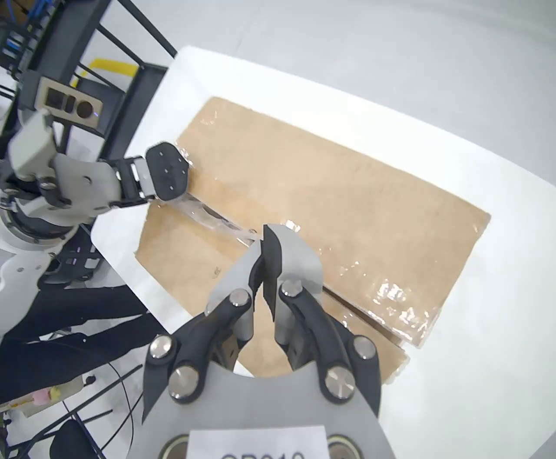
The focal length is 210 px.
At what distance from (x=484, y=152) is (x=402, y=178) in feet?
0.762

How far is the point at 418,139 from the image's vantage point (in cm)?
31.6

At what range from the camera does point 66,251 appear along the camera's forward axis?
3.375 feet

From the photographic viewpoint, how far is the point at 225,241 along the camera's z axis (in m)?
0.229

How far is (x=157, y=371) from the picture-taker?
60mm

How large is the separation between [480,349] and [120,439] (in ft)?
5.622

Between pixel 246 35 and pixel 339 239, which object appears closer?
pixel 339 239

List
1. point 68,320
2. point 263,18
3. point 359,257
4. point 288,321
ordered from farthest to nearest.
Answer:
point 263,18 > point 68,320 > point 359,257 > point 288,321

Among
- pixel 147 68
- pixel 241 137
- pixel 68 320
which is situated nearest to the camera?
pixel 241 137

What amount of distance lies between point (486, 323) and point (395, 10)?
1336 mm

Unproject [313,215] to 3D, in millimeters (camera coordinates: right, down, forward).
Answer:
(37, -10, 187)

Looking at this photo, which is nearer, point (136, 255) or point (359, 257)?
point (359, 257)

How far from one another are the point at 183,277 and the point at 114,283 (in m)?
1.264

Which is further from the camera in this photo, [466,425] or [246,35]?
[246,35]

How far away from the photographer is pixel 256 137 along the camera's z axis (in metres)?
0.227

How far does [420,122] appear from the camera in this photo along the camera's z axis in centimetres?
31.7

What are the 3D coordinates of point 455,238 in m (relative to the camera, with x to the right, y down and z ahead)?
(0.142, 0.009, 0.156)

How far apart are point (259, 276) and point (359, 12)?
1420 mm

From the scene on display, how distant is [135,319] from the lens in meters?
0.864

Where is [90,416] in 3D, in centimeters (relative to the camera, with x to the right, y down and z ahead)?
(-105.8, 110.2, 112.5)

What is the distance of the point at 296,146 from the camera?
21.3cm

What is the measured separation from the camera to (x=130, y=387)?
1.095m

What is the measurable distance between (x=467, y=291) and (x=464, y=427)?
0.637 feet
